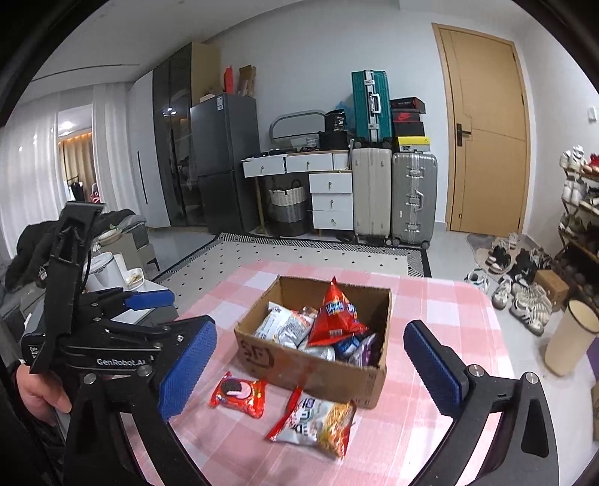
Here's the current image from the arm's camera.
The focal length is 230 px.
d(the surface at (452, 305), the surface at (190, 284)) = 1.9 metres
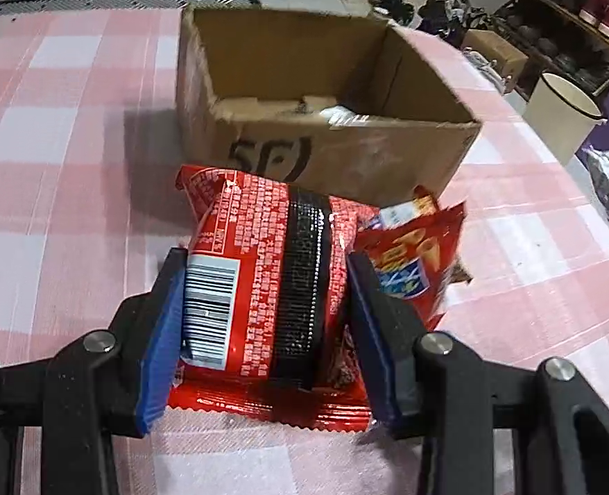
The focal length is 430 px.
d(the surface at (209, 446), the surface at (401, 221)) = 0.2 metres
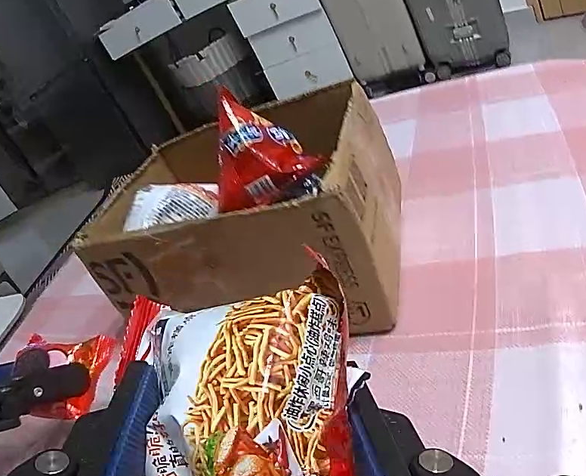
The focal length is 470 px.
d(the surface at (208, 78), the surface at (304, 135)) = 1.9 metres
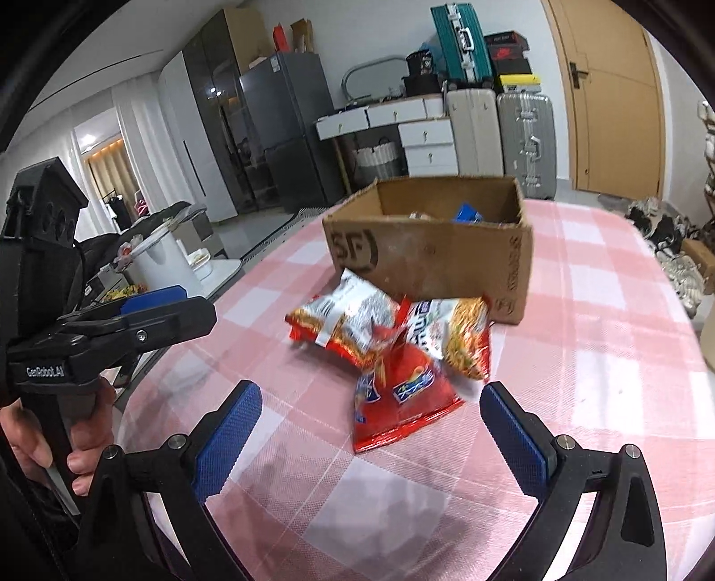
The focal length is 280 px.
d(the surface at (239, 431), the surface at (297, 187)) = 2.7 metres
